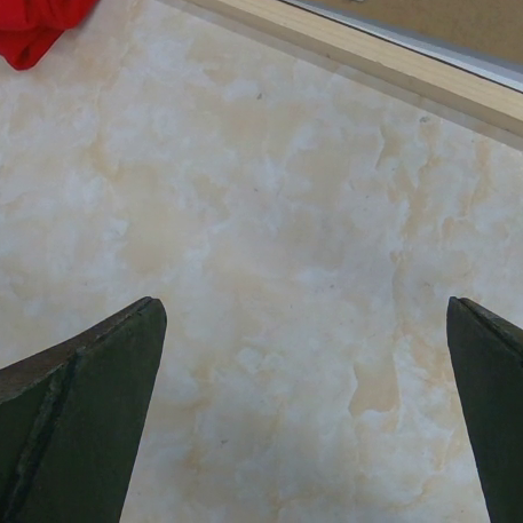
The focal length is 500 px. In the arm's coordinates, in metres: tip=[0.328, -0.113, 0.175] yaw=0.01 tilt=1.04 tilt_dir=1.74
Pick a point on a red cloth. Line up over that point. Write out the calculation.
Red cloth: at (22, 7)
Where the gripper would land: (370, 318)
Offset right in the picture ≈ -0.213 m
Offset up in the picture ≈ 0.197 m
Picture right, in the arm's axes = (cos(yaw), sin(yaw)) = (cos(0.01), sin(0.01)) = (1.000, 0.010)
Picture up, in the arm's axes = (-sin(yaw), cos(yaw)) = (-0.010, 1.000)
Move = offset right · picture right + offset up · picture up = -0.213 · (1.000, 0.010) + 0.197 · (-0.010, 1.000) = (-0.215, 0.195) m
New position = tip + move = (0.328, -0.113) + (-0.215, 0.195) = (0.113, 0.082) m
Length of the move = √((-0.215)² + 0.195²) = 0.290 m
Lined up before the move (within 0.02 m)? 0.290 ≥ 0.02, so no
